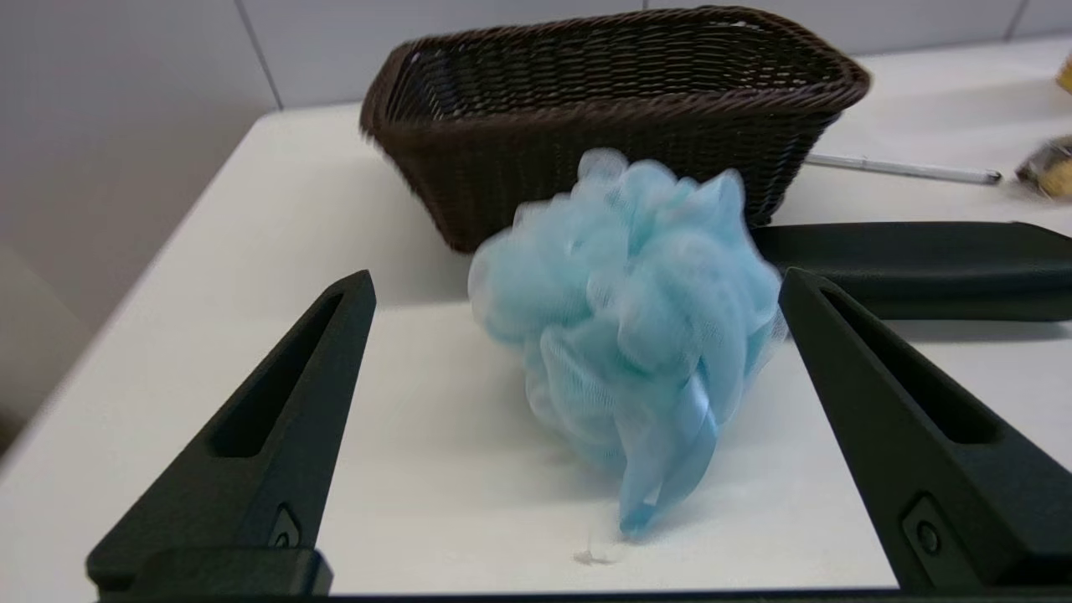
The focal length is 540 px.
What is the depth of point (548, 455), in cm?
27.2
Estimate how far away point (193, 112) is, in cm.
57.2
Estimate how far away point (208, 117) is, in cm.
57.9
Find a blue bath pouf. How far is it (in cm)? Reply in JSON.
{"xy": [628, 327], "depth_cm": 21.1}
